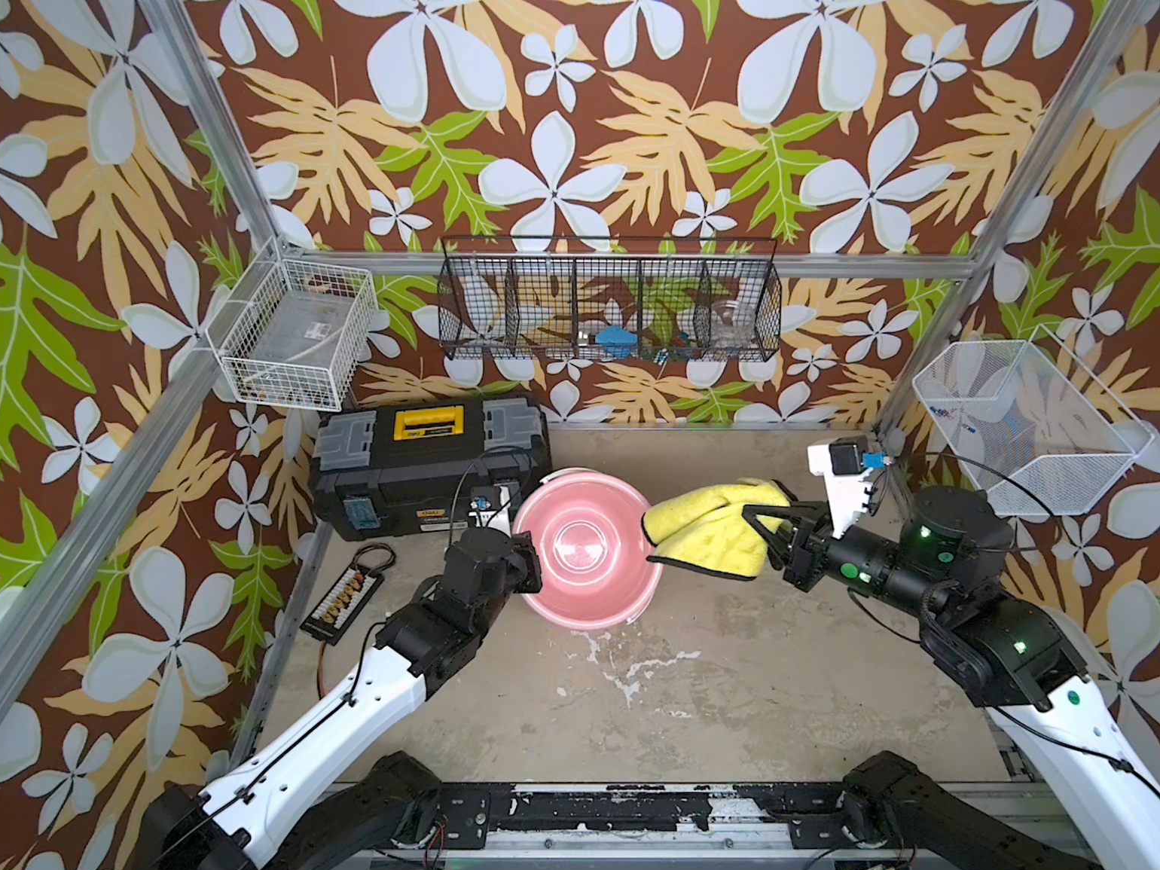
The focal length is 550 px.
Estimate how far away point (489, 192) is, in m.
0.872
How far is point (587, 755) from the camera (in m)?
0.813
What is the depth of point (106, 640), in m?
0.612
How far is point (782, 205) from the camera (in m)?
0.891
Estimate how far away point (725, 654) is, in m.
0.912
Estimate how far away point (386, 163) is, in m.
0.838
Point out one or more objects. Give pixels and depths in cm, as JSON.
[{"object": "black wire basket", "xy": [577, 297], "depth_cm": 98.7}, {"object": "blue item in basket", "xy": [616, 340], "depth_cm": 96.2}, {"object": "left front aluminium post", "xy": [19, 629], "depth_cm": 49.4}, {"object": "white wire basket", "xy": [294, 333], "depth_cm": 87.0}, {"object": "aluminium frame corner post", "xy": [1042, 158], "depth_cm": 81.2}, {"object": "black base rail", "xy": [817, 814], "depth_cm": 75.9}]
